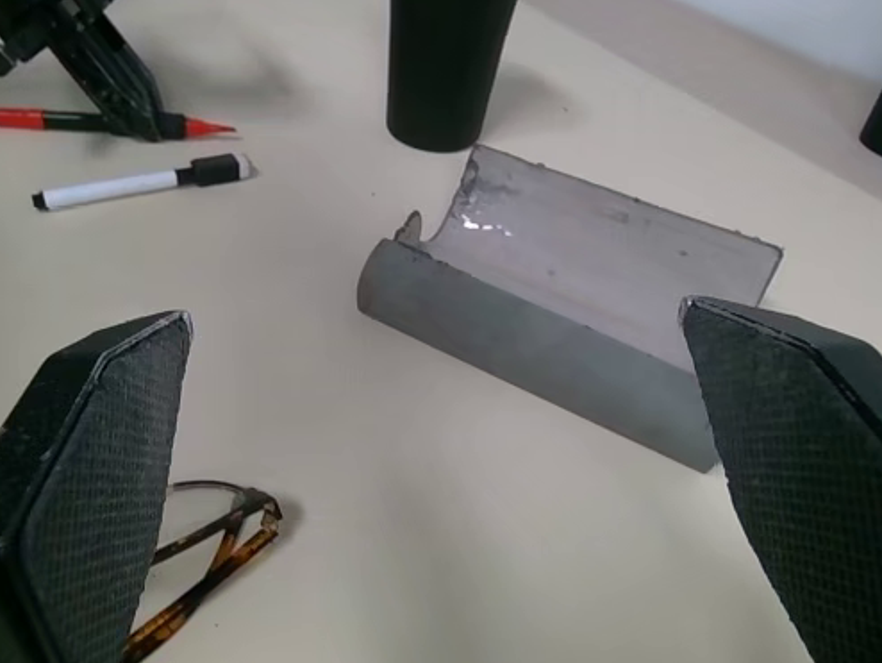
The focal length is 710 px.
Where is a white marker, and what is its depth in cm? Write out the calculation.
Position in the image: (232, 167)
Edge pixels: (32, 203), (248, 164)
Span in the image = sqrt((248 - 32)^2 + (203 - 164)^2) = 219 px
Actual span ≈ 11.1 cm
Depth = focal length * actual span / span in the image = 710 * 11.1 / 219 = 36.0 cm
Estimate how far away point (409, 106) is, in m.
0.411
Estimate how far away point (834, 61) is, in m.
0.618
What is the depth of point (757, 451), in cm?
8.2
